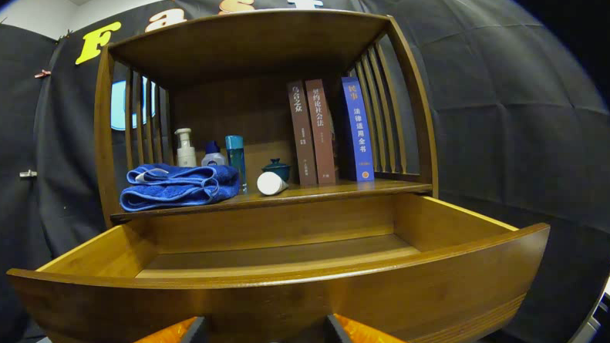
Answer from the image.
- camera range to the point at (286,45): 0.518 m
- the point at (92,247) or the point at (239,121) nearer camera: The point at (92,247)
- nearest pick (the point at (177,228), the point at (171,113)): The point at (177,228)
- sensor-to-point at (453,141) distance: 0.878 m
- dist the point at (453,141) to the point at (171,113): 0.999 m
